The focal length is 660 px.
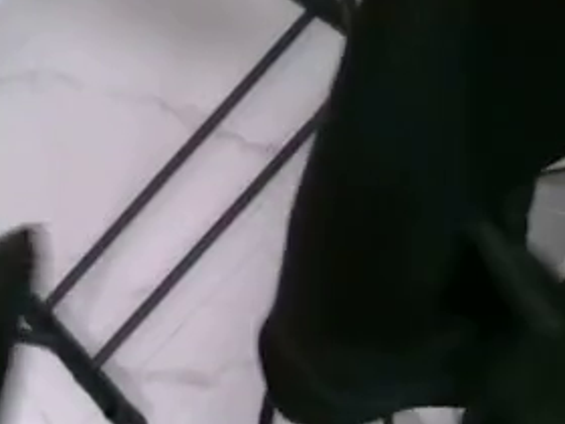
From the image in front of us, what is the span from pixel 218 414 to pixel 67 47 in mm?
773

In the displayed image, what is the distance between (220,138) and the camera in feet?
3.711

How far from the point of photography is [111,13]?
1276mm

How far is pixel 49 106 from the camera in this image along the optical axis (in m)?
1.238

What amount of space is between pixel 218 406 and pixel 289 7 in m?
0.693

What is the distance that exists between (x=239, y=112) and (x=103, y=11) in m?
0.381

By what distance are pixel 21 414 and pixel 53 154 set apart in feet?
1.568

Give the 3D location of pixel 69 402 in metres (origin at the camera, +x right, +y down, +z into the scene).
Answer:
(-0.350, 0.315, 1.030)

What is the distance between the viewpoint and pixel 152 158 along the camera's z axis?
3.771ft

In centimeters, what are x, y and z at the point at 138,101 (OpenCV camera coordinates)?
(-26.5, -20.0, 119.7)

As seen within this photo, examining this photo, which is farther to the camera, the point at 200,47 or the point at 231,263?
the point at 200,47

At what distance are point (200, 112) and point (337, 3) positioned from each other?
11.47 inches

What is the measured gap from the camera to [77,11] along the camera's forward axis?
4.257ft

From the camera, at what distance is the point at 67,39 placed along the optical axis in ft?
4.199

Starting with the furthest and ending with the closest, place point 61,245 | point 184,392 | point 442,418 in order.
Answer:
point 61,245 > point 184,392 > point 442,418

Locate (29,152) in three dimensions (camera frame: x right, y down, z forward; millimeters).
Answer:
(-482, -114, 1212)

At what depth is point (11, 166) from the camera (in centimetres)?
121.1

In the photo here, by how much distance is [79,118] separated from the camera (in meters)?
1.214

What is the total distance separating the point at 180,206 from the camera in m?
1.104

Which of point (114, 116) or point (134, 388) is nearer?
point (134, 388)

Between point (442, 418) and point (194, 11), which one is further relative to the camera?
point (194, 11)

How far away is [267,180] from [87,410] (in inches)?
18.79

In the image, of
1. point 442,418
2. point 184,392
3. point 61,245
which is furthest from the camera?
point 61,245
